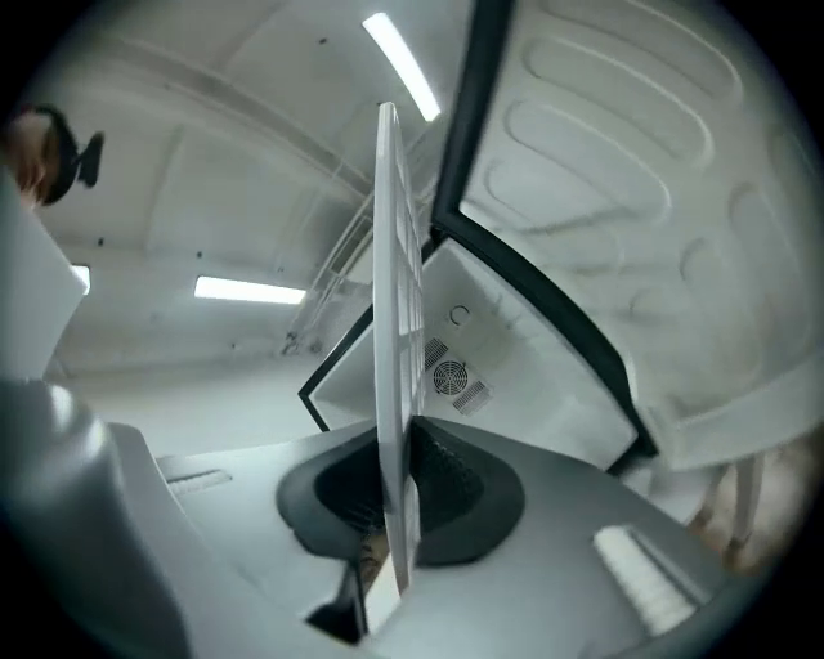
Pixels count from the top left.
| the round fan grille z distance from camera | 44.5cm |
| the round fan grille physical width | 8.0cm |
